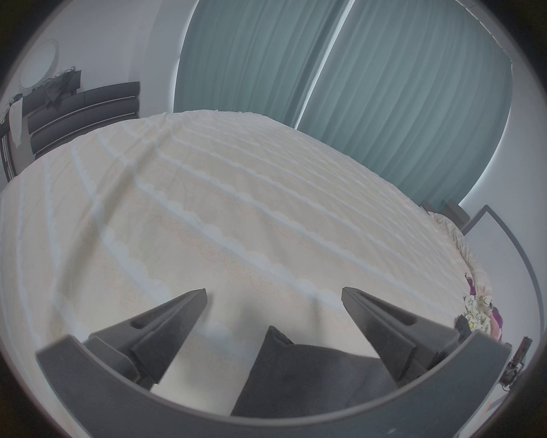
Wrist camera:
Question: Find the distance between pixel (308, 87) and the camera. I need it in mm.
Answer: 910

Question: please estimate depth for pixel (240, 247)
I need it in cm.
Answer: 14.9

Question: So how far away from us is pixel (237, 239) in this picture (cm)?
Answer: 15.5

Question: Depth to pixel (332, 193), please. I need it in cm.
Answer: 31.8

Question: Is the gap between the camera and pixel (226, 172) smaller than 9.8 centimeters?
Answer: no

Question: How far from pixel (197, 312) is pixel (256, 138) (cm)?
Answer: 48.0

